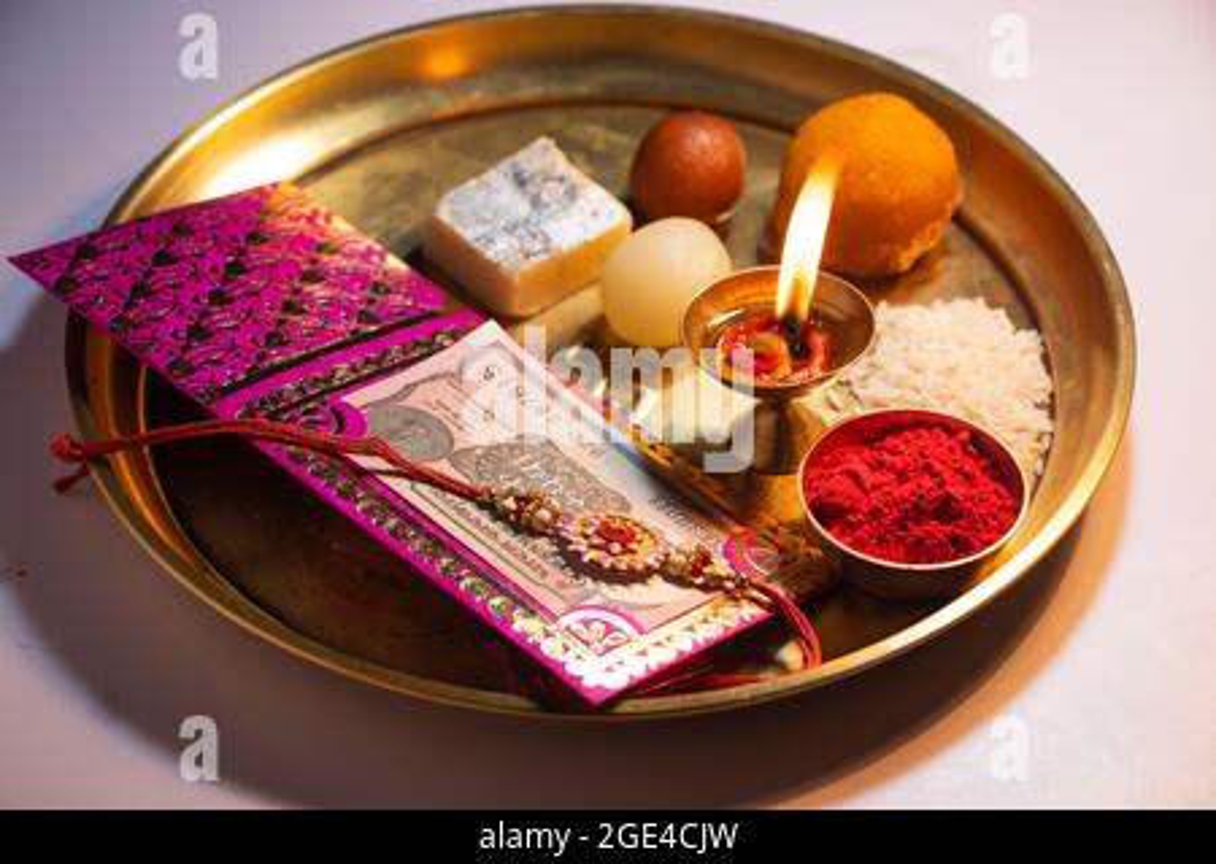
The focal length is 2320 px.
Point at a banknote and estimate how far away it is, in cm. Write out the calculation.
Location: (571, 468)
Edges: (403, 371), (712, 641)
Size in pixels = √((712 - 403)² + (641 - 371)²) = 410 px
Physical size ≈ 9.5 cm
Depth = focal length · physical size / size in pixels = 2320 · 9.5 / 410 = 53.8 cm
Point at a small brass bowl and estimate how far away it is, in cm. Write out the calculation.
Location: (898, 571)
Edges: (839, 422), (968, 584)
Size in pixels = √((968 - 839)² + (584 - 422)²) = 207 px
Physical size ≈ 4.5 cm
Depth = focal length · physical size / size in pixels = 2320 · 4.5 / 207 = 50.4 cm
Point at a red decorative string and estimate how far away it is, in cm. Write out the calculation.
Location: (403, 468)
Edges: (58, 436), (814, 630)
Size in pixels = √((814 - 58)² + (630 - 436)²) = 780 px
Physical size ≈ 18.0 cm
Depth = focal length · physical size / size in pixels = 2320 · 18.0 / 780 = 53.5 cm
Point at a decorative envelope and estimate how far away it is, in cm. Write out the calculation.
Location: (420, 395)
Edges: (112, 228), (722, 638)
Size in pixels = √((722 - 112)² + (638 - 228)²) = 735 px
Physical size ≈ 17.5 cm
Depth = focal length · physical size / size in pixels = 2320 · 17.5 / 735 = 55.2 cm
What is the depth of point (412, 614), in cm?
51.5
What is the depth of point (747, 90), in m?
0.657
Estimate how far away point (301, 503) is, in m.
0.540
